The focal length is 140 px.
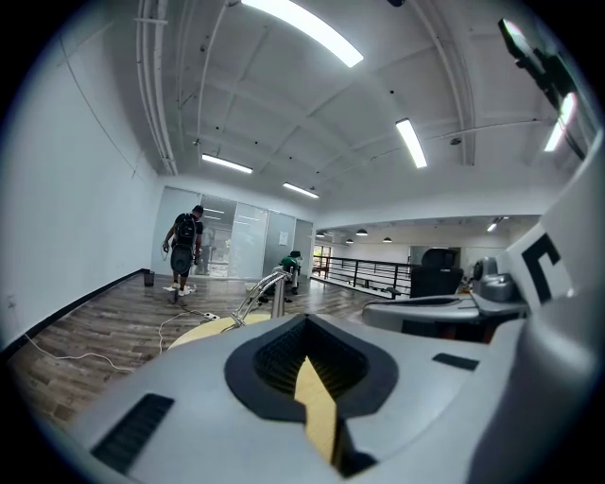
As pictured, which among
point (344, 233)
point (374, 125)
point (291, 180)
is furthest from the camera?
point (344, 233)

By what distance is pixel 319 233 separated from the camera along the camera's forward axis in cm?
606.9

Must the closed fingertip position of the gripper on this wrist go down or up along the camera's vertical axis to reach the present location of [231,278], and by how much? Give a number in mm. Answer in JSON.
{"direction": "down", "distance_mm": 1081}

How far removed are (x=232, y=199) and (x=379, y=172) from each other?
187.30 inches

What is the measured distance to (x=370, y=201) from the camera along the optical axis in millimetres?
4181

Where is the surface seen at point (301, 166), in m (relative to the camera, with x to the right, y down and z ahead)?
(-0.131, -2.534, 4.411)

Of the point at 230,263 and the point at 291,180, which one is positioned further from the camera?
the point at 291,180

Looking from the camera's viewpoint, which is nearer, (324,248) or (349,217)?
(349,217)

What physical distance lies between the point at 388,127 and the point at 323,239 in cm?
460.2

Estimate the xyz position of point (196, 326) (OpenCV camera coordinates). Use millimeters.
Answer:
(-1316, 1017, 1327)

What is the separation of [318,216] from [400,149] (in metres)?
3.871

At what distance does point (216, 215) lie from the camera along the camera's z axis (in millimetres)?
3942

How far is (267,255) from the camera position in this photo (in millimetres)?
4883

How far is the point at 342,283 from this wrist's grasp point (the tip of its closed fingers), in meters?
5.342

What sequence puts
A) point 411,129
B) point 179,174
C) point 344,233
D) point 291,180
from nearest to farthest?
point 411,129 < point 179,174 < point 291,180 < point 344,233

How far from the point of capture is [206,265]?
3.759 m

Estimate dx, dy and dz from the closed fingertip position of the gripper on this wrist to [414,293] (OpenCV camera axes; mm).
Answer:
(943, 389, 912)

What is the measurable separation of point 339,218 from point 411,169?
281.4 cm

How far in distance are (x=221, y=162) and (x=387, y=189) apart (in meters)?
4.534

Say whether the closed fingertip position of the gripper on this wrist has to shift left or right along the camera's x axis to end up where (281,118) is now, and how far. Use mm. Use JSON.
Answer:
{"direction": "left", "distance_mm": 545}

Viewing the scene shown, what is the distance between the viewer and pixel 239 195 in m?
4.310

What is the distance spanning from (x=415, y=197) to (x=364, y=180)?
69.80 inches

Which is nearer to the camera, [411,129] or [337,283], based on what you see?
[411,129]

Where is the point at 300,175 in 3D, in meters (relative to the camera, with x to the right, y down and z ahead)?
(-0.167, -2.312, 4.601)

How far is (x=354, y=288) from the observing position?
4.452 m

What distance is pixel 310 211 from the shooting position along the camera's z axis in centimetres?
596.7

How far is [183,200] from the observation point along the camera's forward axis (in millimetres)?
3329
